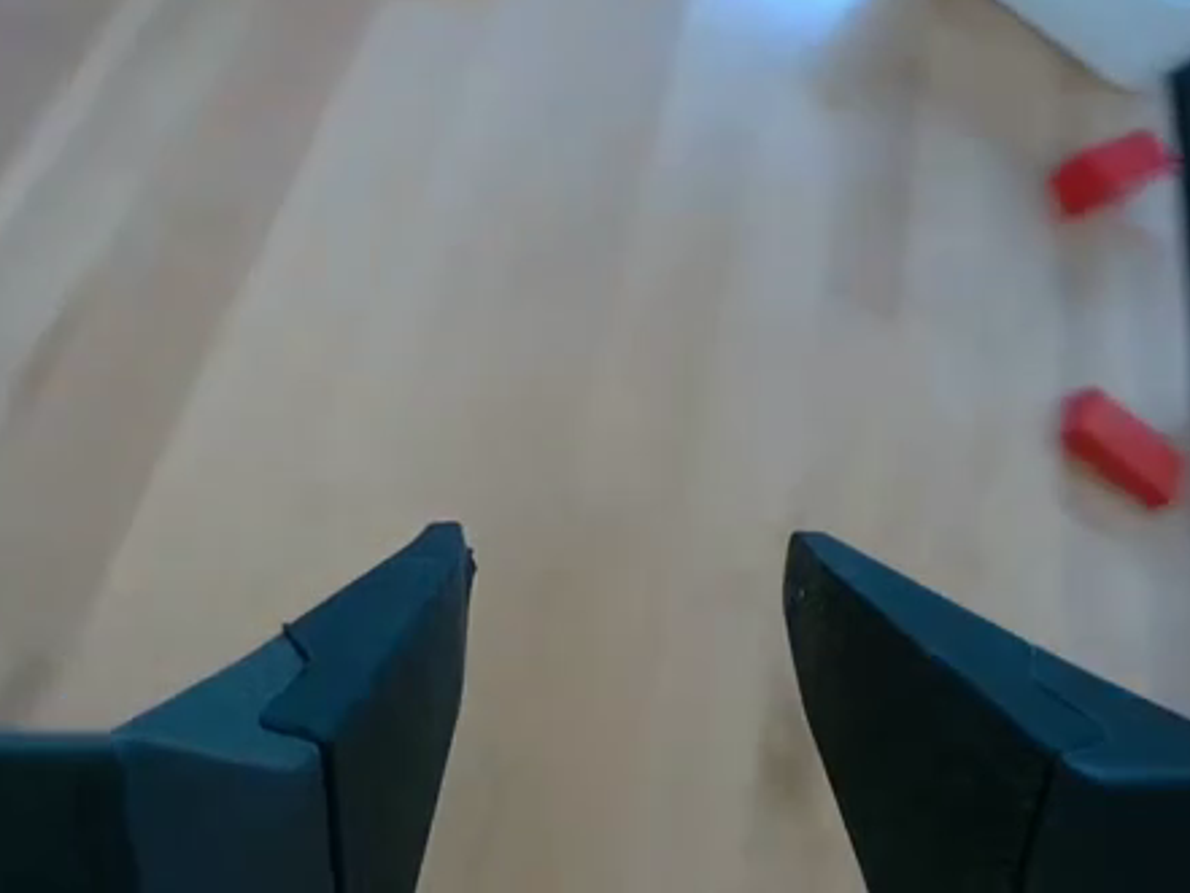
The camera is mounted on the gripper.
For the red block at [1115, 443], the width is 3.6cm.
The longest side of the red block at [1115, 443] is approximately 6.4cm.
The z-distance from the camera to the red block at [1115, 443] is 42.1cm.
